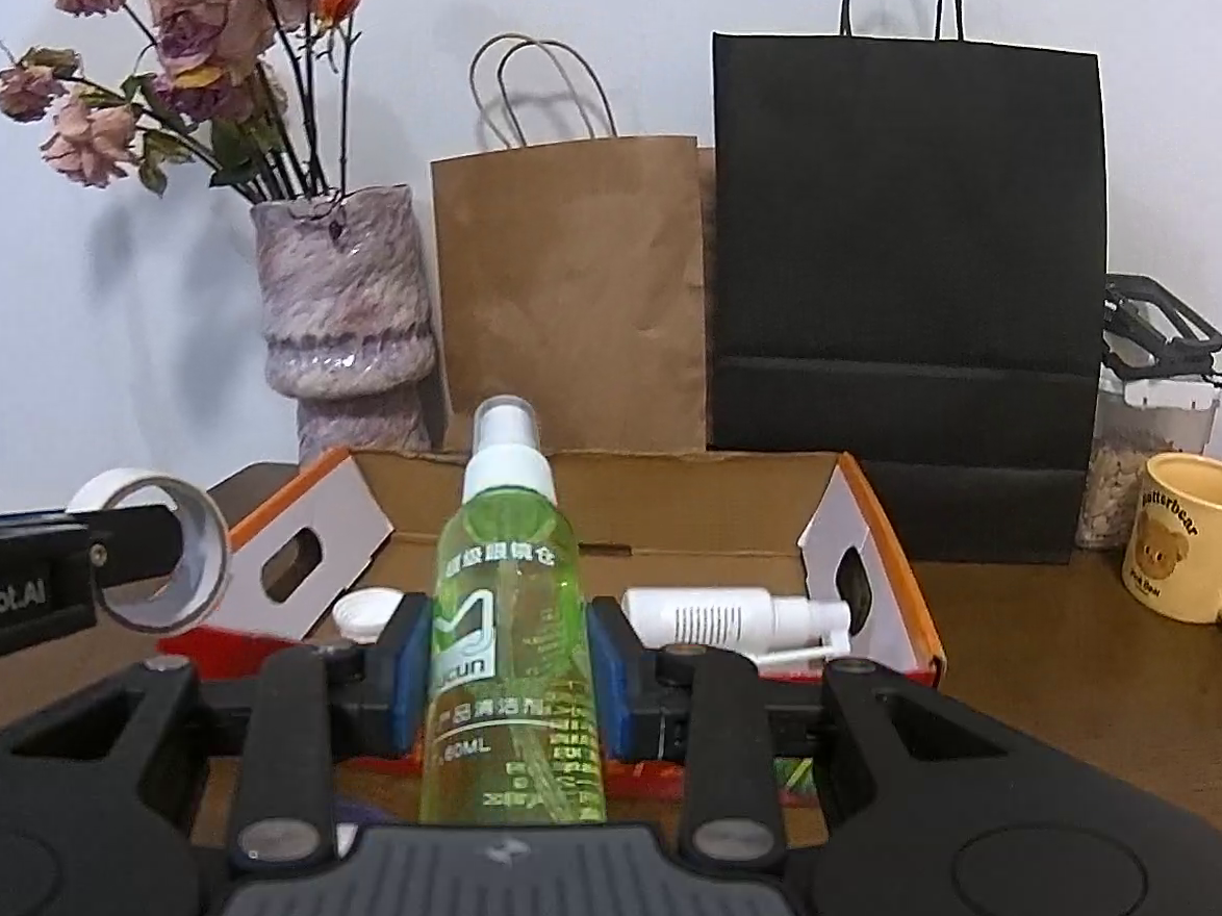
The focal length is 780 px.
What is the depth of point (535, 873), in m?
0.05
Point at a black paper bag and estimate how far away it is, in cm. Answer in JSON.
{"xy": [910, 197], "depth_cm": 39.7}
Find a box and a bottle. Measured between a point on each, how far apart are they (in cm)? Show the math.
Box: at (777, 522), depth ~ 46.4 cm
Bottle: at (510, 752), depth ~ 10.5 cm
Offset across the image ~ 16.7 cm
Depth offset = 46.4 - 10.5 = 35.9 cm
Straight-line distance = sqrt(offset across the image**2 + depth offset**2) = sqrt(16.7**2 + 35.9**2) = 39.6 cm
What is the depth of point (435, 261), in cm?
61.9
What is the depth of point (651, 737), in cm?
9.2
